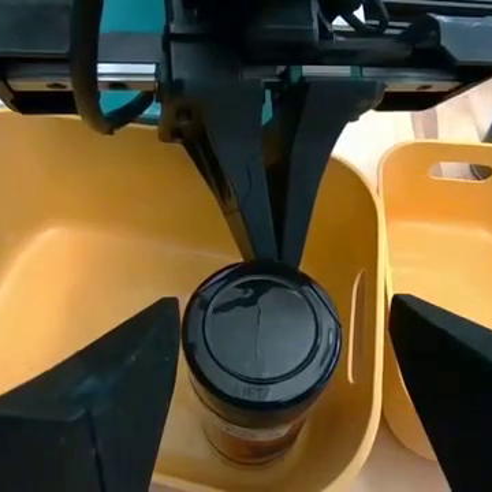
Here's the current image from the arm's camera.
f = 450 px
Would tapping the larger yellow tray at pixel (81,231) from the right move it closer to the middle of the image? No
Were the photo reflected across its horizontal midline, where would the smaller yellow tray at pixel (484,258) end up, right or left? Right
